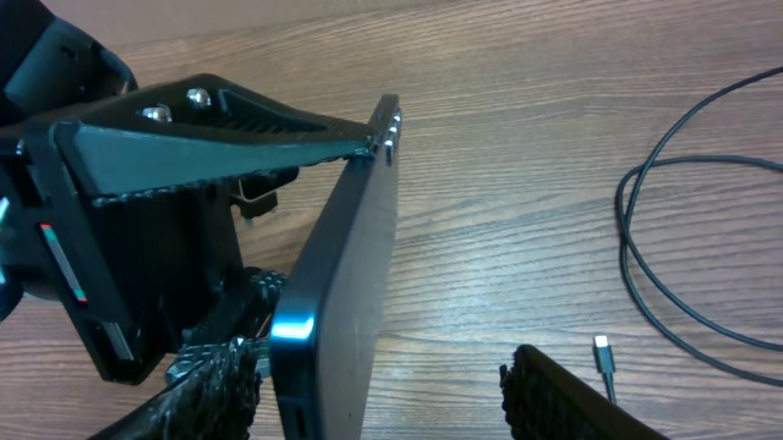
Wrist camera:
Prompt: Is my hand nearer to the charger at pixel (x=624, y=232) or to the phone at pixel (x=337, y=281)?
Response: The phone.

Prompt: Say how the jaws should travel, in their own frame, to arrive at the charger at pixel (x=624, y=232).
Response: 20.0 cm to the right, then 8.0 cm down, then 23.0 cm forward.

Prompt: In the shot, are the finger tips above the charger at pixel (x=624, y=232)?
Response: No.

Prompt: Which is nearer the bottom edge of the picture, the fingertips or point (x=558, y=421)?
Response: Point (x=558, y=421).

